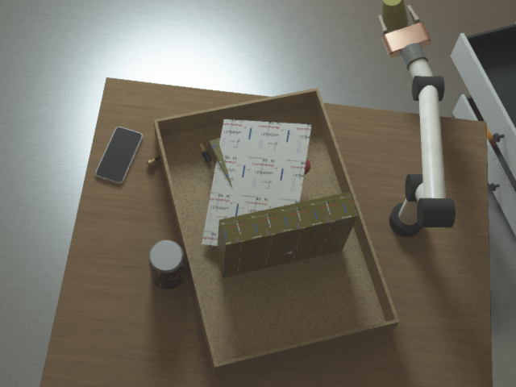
<question>how about the phone at (x=118, y=155), is it farther than 400 cm from the camera</question>
<answer>Nope</answer>
<question>At what distance from the camera does the box at (x=285, y=234) appear in centimetres?</question>
<answer>Seen from the camera, the box at (x=285, y=234) lies at a depth of 176 cm.</answer>
<question>How far does the spot at (x=43, y=252) lie from the point of view of this shot in centimetres?</question>
<answer>The distance from the camera to the spot at (x=43, y=252) is 271 cm.</answer>
<question>does the can at (x=166, y=264) sit further than 400 cm away from the lens</question>
<answer>Nope</answer>
<question>I'd like the distance from the camera to the spot at (x=141, y=123). Give it in centimetres.</question>
<answer>Seen from the camera, the spot at (x=141, y=123) lies at a depth of 208 cm.</answer>
<question>Depth-wise, the spot at (x=267, y=85) or the spot at (x=246, y=299): which comes first?</question>
<answer>Out of the spot at (x=267, y=85) and the spot at (x=246, y=299), closest to the camera is the spot at (x=246, y=299).</answer>
